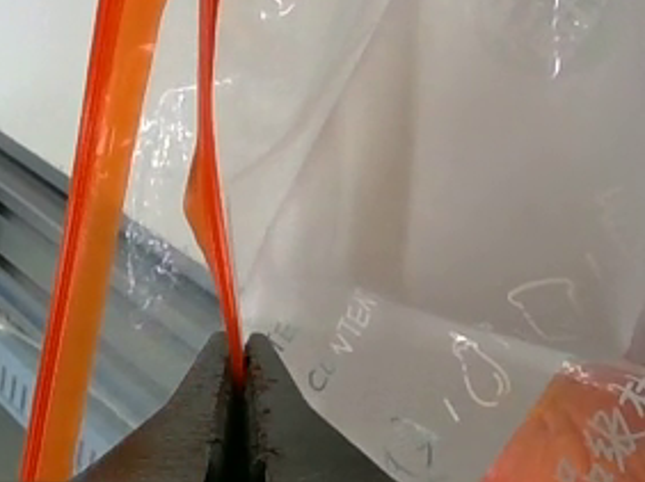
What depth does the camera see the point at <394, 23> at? 0.304 metres.
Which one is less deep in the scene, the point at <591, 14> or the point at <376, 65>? The point at <591, 14>.
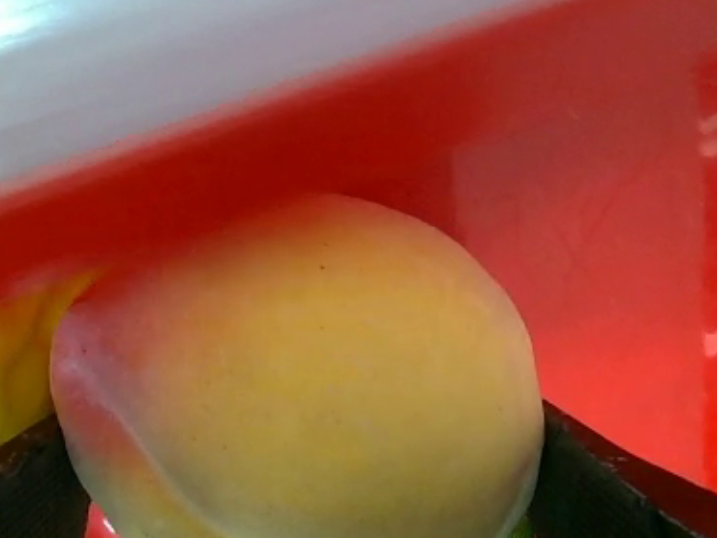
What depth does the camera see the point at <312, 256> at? 0.110 metres.
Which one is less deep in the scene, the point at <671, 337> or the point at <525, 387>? The point at <525, 387>.
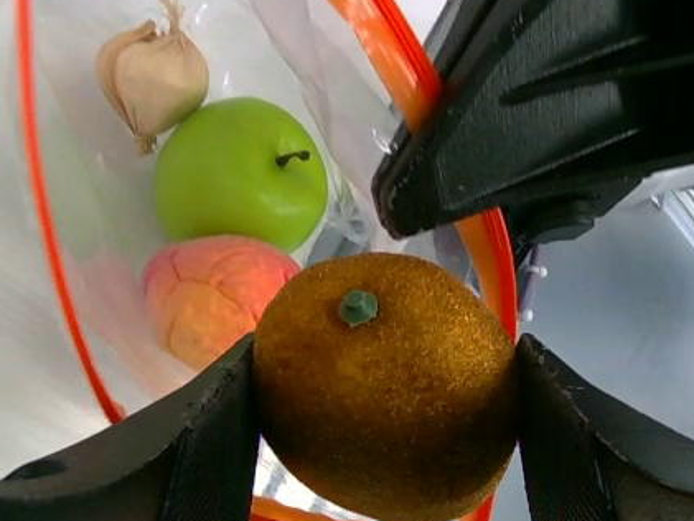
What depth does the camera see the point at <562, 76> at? 0.129 metres.
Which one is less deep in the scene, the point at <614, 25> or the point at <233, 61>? The point at <614, 25>.
